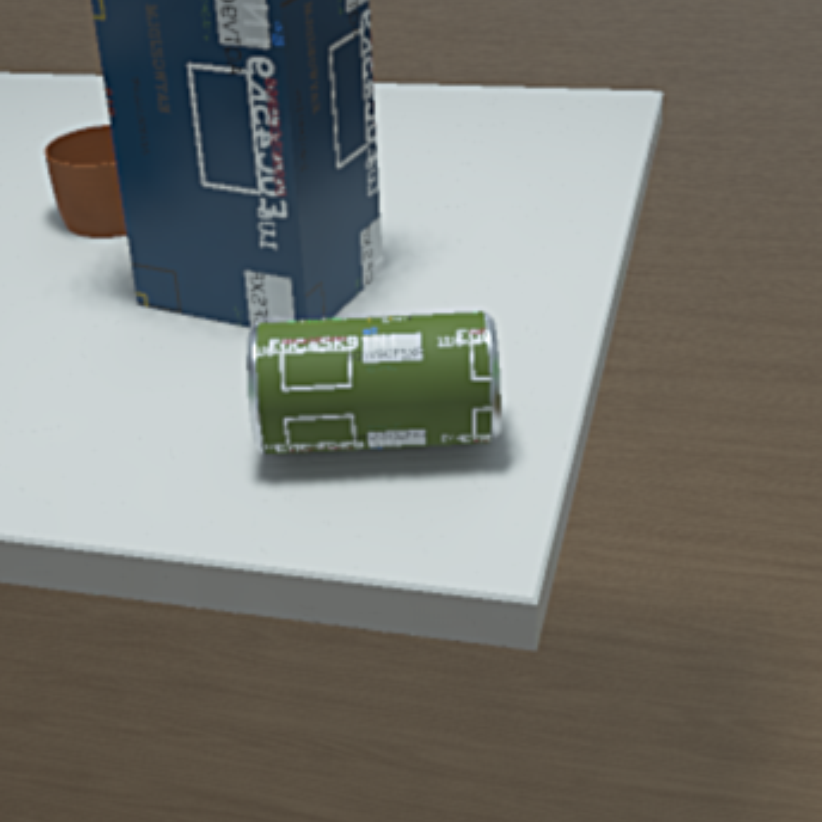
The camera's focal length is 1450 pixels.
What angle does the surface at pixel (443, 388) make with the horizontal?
Approximately 67°.
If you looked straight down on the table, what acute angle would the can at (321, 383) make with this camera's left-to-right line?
Approximately 2°.
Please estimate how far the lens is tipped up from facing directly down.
Approximately 59°.
